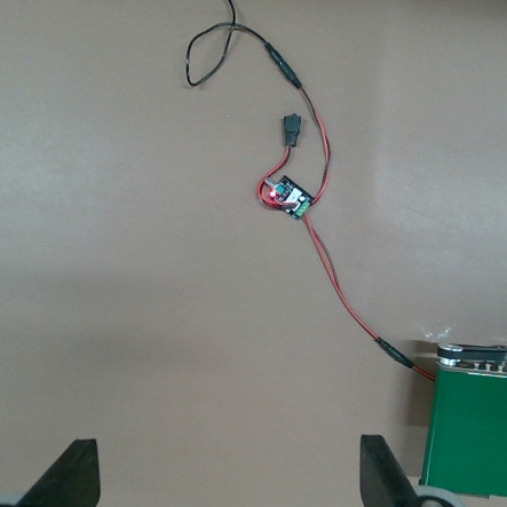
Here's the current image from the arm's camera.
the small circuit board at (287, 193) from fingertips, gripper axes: Right: 4.5 cm, up: 13.5 cm and forward: 40.8 cm.
